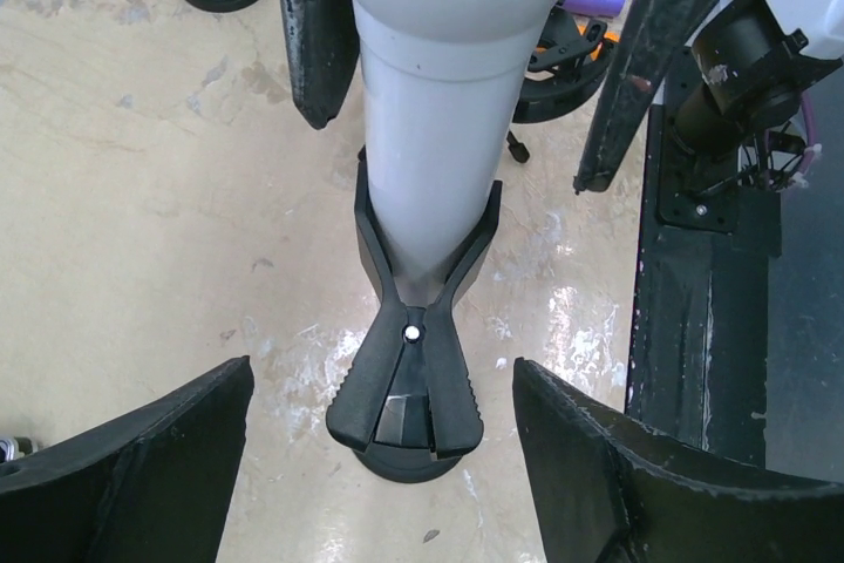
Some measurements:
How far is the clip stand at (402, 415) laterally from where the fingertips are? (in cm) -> right 0.6 centimetres
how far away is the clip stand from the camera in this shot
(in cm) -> 12.4 centimetres
